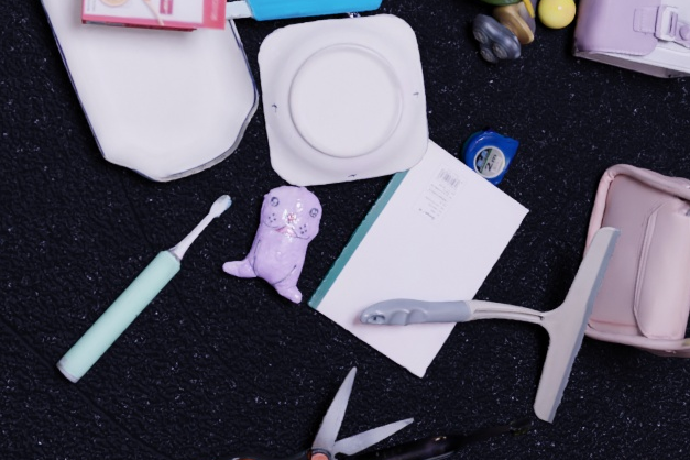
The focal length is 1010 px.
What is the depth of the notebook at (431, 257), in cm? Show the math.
Edges: (476, 172), (363, 341)
Actual size across the line of sight: about 21.0 cm
Size in the image = sqrt((476 - 363)^2 + (341 - 172)^2) = 203 px
Distance = focal length * actual size / size in the image = 1010 * 21.0 / 203 = 104.5 cm
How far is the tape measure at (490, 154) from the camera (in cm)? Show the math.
Edges: (464, 142), (510, 164)
Actual size across the line of sight: about 5.4 cm
Size in the image = sqrt((510 - 464)^2 + (164 - 142)^2) = 51 px
Distance = focal length * actual size / size in the image = 1010 * 5.4 / 51 = 106.9 cm
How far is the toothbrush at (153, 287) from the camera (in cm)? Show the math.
Edges: (231, 197), (63, 376)
Actual size across the line of sight: about 23.4 cm
Size in the image = sqrt((231 - 63)^2 + (376 - 197)^2) = 245 px
Distance = focal length * actual size / size in the image = 1010 * 23.4 / 245 = 96.5 cm
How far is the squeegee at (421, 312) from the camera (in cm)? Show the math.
Edges: (358, 315), (553, 420)
Actual size across the line of sight: about 22.7 cm
Size in the image = sqrt((553 - 358)^2 + (420 - 315)^2) = 221 px
Distance = focal length * actual size / size in the image = 1010 * 22.7 / 221 = 103.7 cm
